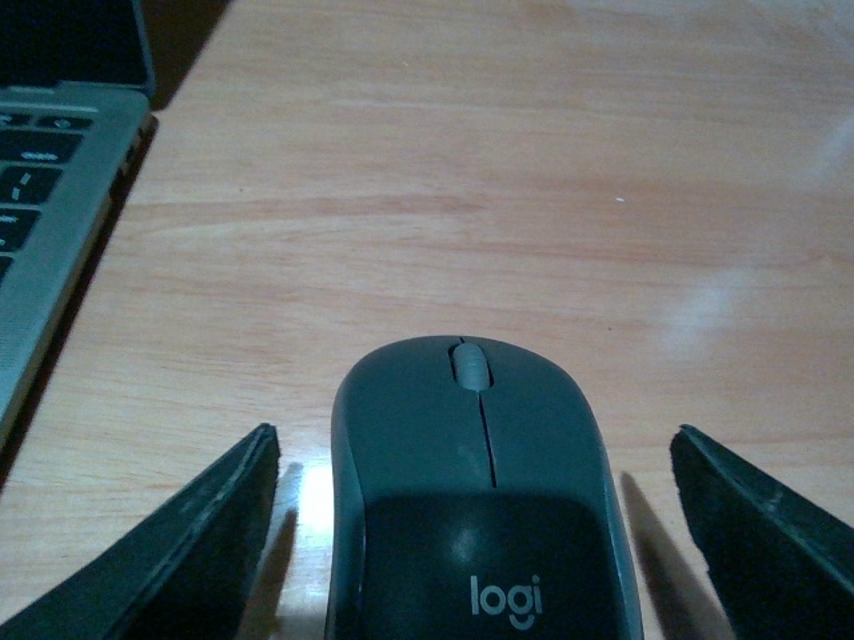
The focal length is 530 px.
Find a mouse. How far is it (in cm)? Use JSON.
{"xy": [478, 523], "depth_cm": 8.9}
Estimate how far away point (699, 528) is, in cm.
9.2
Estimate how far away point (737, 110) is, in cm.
25.4
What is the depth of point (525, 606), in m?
0.081
